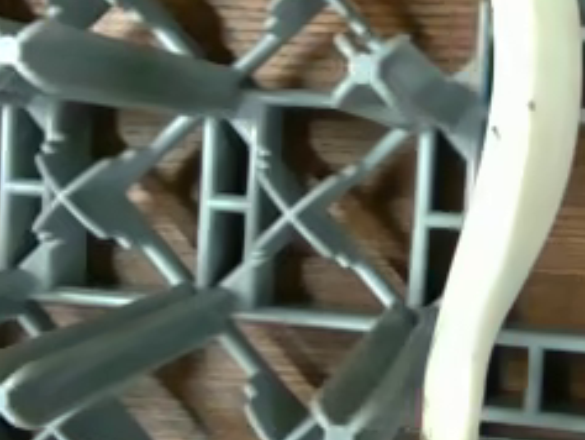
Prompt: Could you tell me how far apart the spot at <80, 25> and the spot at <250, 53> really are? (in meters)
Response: Straight line: 0.045 m.

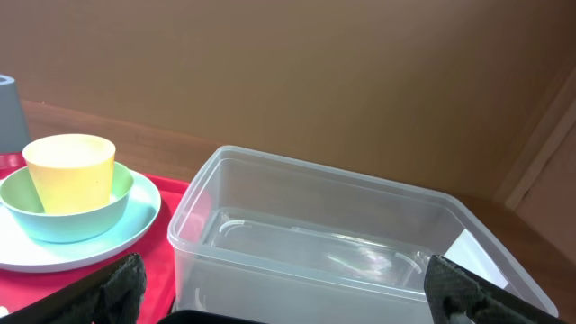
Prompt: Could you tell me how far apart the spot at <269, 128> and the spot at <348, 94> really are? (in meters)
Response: Straight line: 0.170 m.

